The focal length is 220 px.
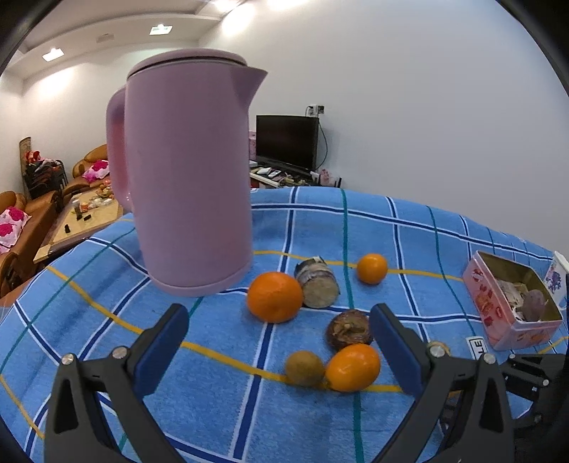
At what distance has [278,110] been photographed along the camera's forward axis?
1.886 metres

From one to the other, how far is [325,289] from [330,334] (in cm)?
4.5

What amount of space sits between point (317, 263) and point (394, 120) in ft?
4.747

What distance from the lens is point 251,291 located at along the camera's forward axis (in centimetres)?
17.7

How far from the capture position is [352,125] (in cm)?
139.1

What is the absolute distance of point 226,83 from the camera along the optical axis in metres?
0.133

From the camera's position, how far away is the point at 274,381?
5.50 inches

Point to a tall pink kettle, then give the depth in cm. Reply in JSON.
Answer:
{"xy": [188, 178], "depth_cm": 15.9}

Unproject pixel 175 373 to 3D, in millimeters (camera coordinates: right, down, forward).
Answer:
(-78, 99, 130)

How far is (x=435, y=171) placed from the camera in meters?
1.041

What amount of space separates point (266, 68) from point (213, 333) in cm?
254.4

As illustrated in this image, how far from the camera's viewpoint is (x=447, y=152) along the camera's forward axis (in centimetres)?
93.7

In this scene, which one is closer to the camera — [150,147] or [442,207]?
[150,147]

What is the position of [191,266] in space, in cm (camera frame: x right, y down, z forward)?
(-8.3, 2.2, 19.7)

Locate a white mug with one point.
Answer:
(558, 276)

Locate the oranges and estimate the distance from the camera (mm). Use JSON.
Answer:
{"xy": [274, 297], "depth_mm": 172}

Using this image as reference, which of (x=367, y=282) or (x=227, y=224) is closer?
(x=227, y=224)

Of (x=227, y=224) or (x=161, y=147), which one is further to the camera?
(x=227, y=224)

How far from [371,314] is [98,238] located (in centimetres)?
34.0

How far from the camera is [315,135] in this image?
1.522 meters
